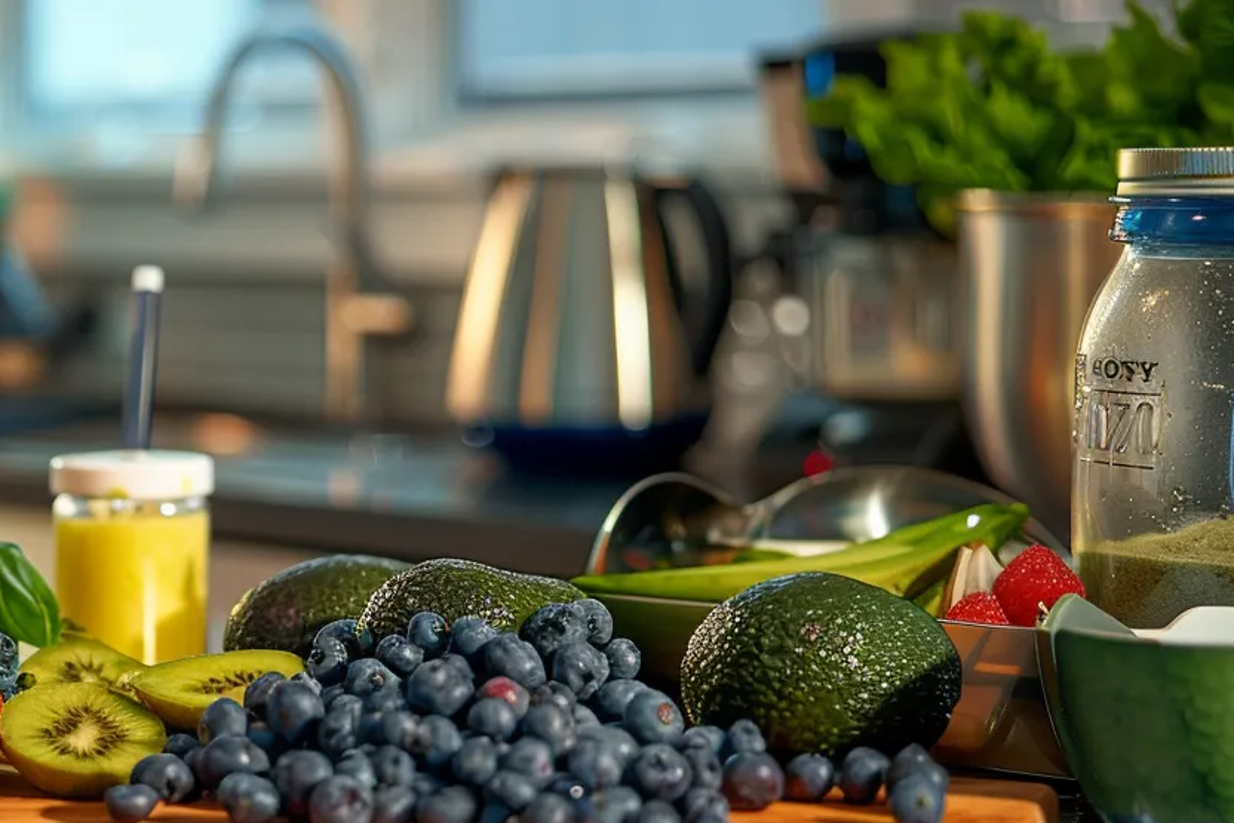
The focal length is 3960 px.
Tell me if the small jar of yellow liquid located at [135, 549] would slide into a 0.1ft opening without touching the sides.
Options: No | Yes
Answer:
No
